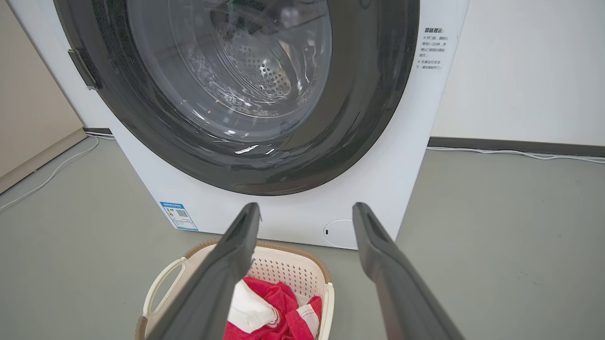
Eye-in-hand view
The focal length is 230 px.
Judging from the image, how far is the spot at column 173, row 103 from the spot at column 83, row 266?
a) 61.0 centimeters b) 14.0 centimeters c) 29.2 centimeters d) 127.5 centimeters
a) 61.0 centimeters
What's the depth of the spot at column 368, row 129 in this frame?
a) 68.0 centimeters b) 15.1 centimeters c) 144.4 centimeters d) 32.0 centimeters
d) 32.0 centimeters
Depth reading at the spot at column 173, row 103?
a) 12.4 centimeters b) 40.6 centimeters c) 22.4 centimeters d) 73.5 centimeters
b) 40.6 centimeters
Quick one: how much further out is the spot at column 437, row 164 than the spot at column 534, row 311?
a) 73.7 centimeters b) 50.3 centimeters c) 34.4 centimeters
c) 34.4 centimeters
Estimate the camera's range to the spot at column 83, row 266.
a) 64.0 centimeters b) 112.9 centimeters
a) 64.0 centimeters
How far away from the viewer does the spot at column 462, row 213 sit?
a) 123.2 centimeters b) 62.9 centimeters c) 241.5 centimeters
b) 62.9 centimeters
how far apart the spot at column 368, row 129 and the spot at column 437, row 164
a) 58.8 centimeters b) 30.5 centimeters
a) 58.8 centimeters
